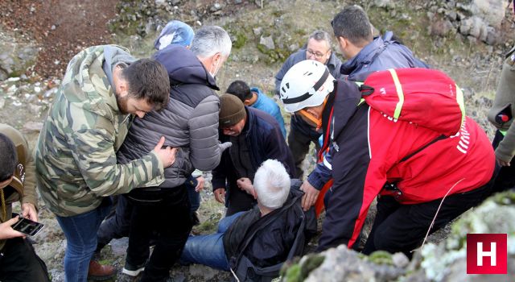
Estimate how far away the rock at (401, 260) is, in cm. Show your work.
Opposite edges: (392, 260), (409, 260)
True size ≈ 5.5 cm
Size in the image = 409 − 392 = 17 px
Focal length ≈ 400 px
Depth = focal length × true size / size in the image = 400 × 5.5 / 17 = 129.4 cm
